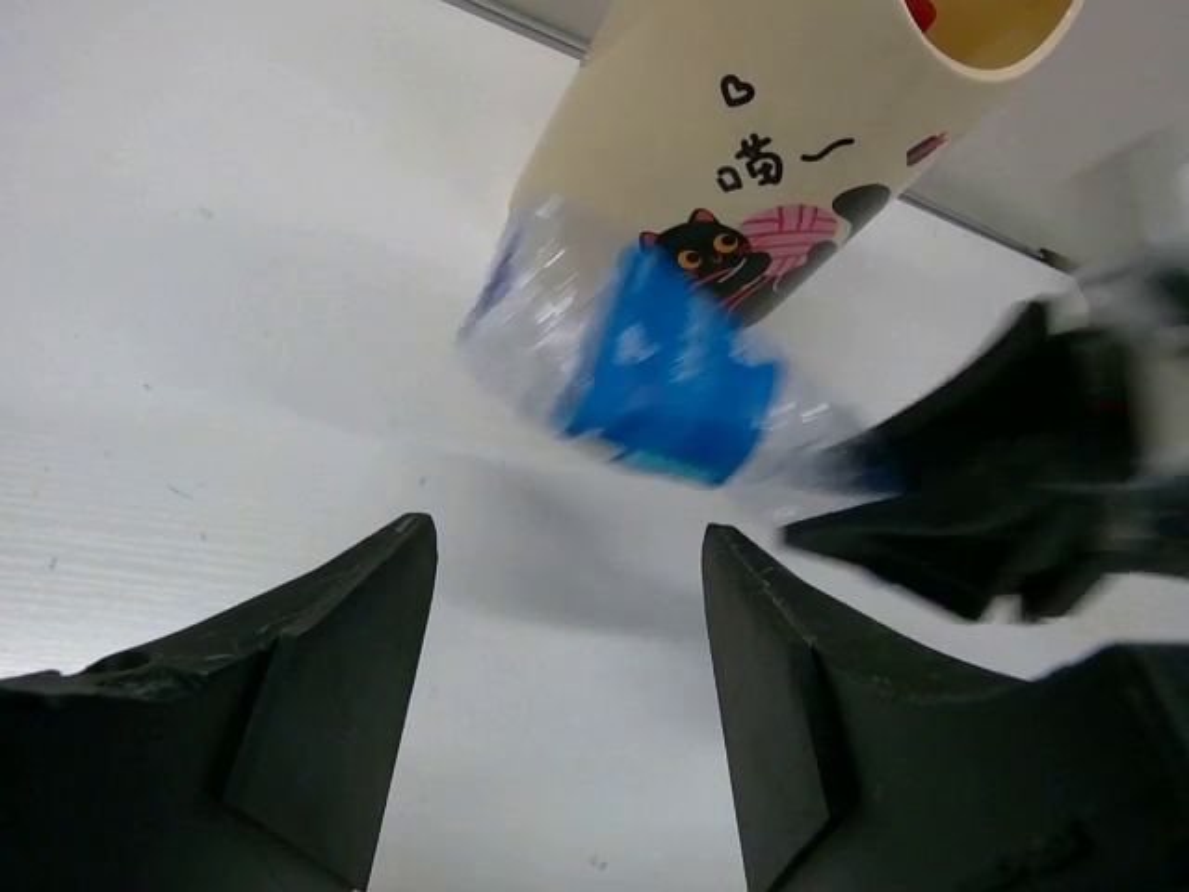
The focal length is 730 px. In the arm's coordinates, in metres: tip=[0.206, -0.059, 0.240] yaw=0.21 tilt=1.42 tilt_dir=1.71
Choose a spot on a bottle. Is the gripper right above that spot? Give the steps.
Bottle: pixel (662, 372)
Spot straight below the gripper: (347, 715)
Offset right in the picture ≈ 0.046 m
Offset up in the picture ≈ 0.076 m
Picture right, in the arm's axes = (cos(yaw), sin(yaw)) = (cos(0.21), sin(0.21)) = (0.978, 0.208)
Picture up, in the arm's axes = (-sin(yaw), cos(yaw)) = (-0.208, 0.978)
Move = offset right × picture right + offset up × picture up = 0.046 × (0.978, 0.208) + 0.076 × (-0.208, 0.978) = (0.029, 0.084) m
Target = tip + move = (0.206, -0.059) + (0.029, 0.084) = (0.235, 0.025) m
Distance to move = √(0.029² + 0.084²) = 0.089 m
Lined up (within 0.02 m)? 0.089 ≥ 0.02, so no
